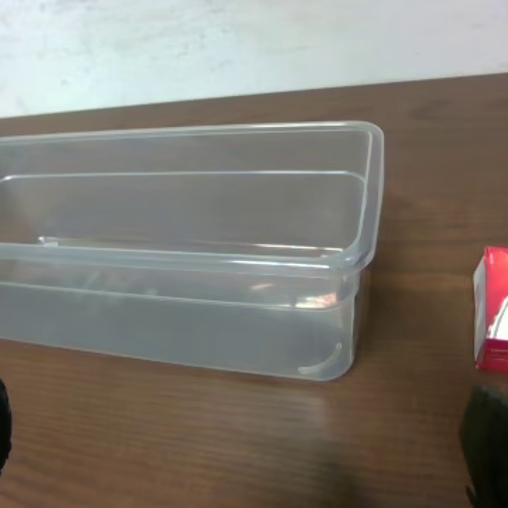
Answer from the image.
How far off is the container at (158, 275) from the hand's fingertips in inches? Roughly is fine. Digits only. Answer: 5
